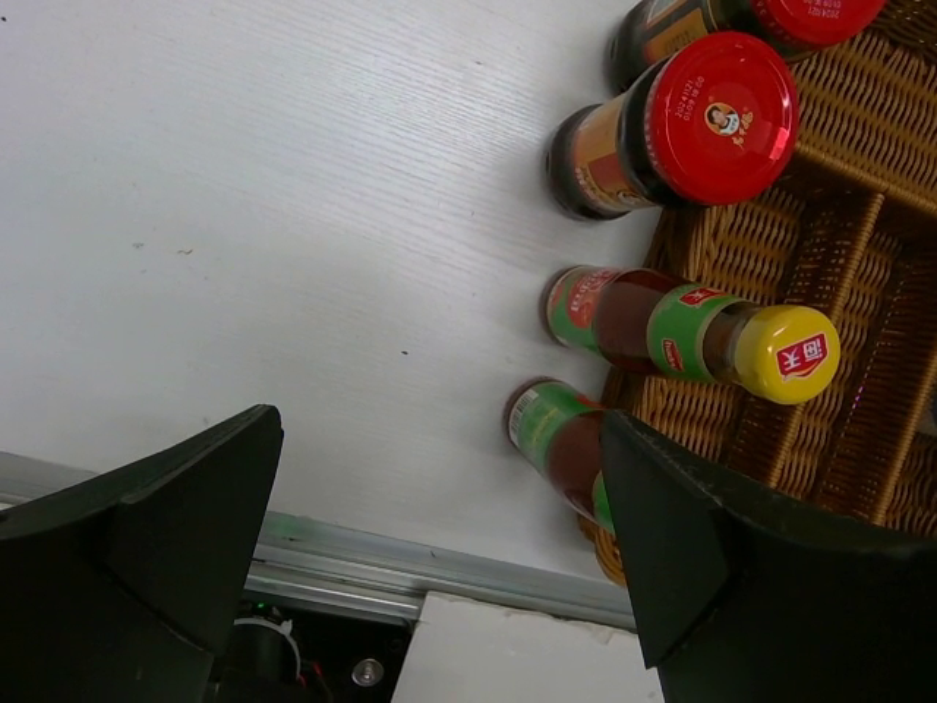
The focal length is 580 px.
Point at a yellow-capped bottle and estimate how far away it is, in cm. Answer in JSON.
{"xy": [646, 321], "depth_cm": 24.5}
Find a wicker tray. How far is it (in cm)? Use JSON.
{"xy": [838, 240], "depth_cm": 35.6}
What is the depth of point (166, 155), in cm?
31.0
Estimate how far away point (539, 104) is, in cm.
34.3
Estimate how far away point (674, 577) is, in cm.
9.7
